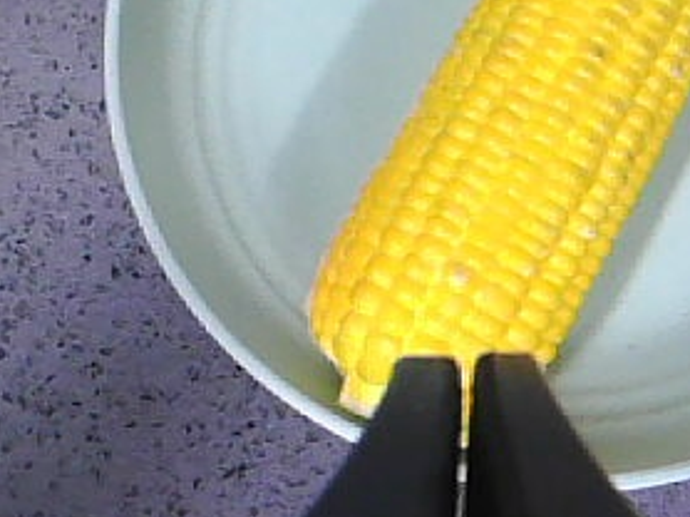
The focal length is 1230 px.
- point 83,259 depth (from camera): 282 millimeters
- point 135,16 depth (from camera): 268 millimeters
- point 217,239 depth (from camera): 264 millimeters
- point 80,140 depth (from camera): 287 millimeters
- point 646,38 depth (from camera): 225 millimeters
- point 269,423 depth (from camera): 269 millimeters
